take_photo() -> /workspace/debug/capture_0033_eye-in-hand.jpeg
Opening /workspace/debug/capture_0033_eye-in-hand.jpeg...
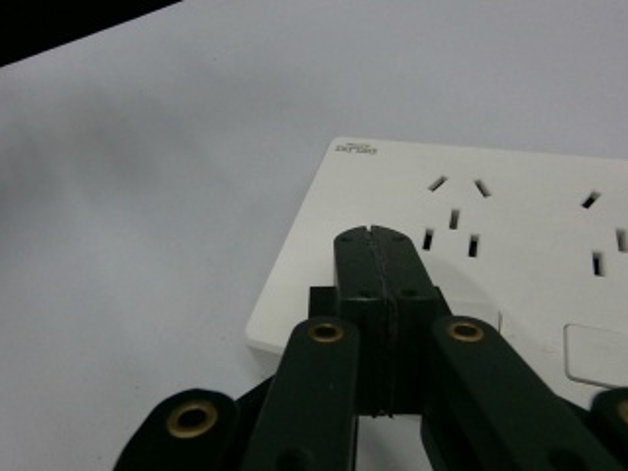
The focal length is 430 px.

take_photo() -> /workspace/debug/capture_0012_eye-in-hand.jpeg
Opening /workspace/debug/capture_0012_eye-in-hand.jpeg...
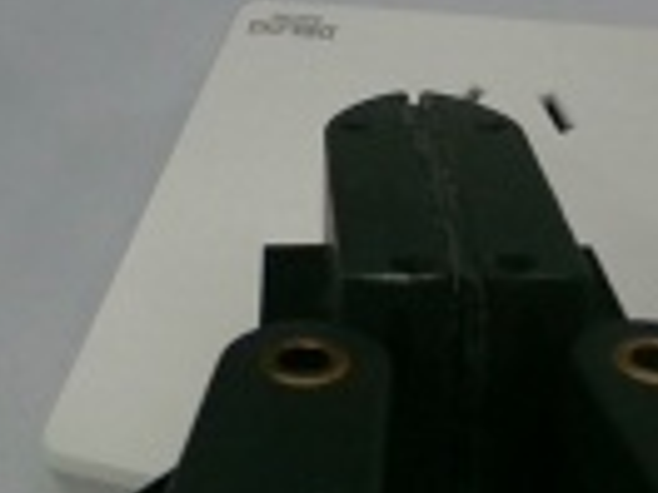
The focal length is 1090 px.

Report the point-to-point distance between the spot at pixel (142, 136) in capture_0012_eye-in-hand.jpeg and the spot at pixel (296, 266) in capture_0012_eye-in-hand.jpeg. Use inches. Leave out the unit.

4.6

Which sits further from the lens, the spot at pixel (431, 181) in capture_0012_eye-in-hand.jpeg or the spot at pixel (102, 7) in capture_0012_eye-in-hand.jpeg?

spot at pixel (102, 7) in capture_0012_eye-in-hand.jpeg

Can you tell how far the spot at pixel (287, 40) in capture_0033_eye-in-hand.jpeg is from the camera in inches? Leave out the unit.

10.5

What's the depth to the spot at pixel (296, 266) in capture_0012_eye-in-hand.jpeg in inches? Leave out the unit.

3.4

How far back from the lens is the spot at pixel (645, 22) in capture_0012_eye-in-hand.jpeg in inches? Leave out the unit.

7.8

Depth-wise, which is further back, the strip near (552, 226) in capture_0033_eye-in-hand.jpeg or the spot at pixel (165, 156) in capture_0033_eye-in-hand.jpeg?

spot at pixel (165, 156) in capture_0033_eye-in-hand.jpeg

